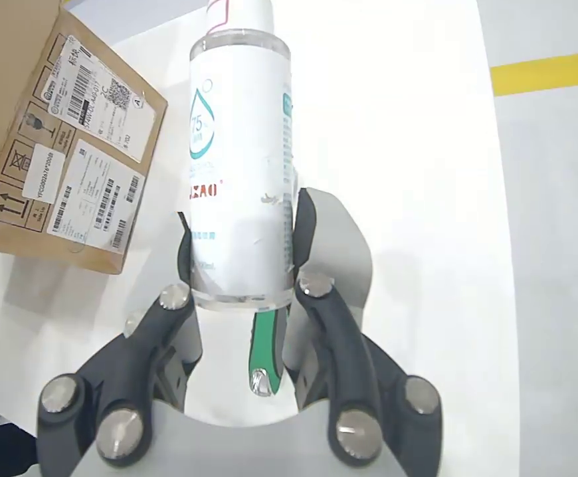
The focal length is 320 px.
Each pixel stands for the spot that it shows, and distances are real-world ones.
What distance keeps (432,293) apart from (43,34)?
1.262 ft

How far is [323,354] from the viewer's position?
7.9 cm

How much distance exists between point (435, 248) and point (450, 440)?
0.408 ft

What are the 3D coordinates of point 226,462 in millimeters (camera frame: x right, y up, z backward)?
(-11, -38, -58)

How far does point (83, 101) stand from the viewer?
11.23 inches

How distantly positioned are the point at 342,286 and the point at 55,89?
31.8 centimetres

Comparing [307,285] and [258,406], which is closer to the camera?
[307,285]

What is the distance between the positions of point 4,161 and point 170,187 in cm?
16.1

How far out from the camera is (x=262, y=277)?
0.105 metres

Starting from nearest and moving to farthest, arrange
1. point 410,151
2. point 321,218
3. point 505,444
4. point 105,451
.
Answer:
1. point 105,451
2. point 321,218
3. point 505,444
4. point 410,151

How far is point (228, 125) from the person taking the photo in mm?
99

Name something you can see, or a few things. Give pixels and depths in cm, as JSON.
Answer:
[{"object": "green handle", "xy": [264, 355], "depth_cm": 26.1}, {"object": "bottle", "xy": [238, 115], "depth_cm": 9.9}, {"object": "box", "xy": [58, 142], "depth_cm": 27.0}]

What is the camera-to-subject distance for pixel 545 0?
34.76 inches

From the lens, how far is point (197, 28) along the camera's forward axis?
0.412 m

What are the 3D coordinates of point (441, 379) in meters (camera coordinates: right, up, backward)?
(0.102, -0.095, -0.239)

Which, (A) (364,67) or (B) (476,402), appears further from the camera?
(A) (364,67)

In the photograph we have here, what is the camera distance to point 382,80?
0.974 feet

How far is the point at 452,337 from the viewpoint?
0.241 metres
